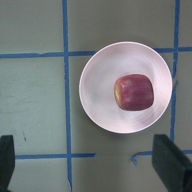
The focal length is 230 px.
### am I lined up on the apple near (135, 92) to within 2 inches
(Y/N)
N

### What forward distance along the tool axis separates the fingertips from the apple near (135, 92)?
27.6 centimetres

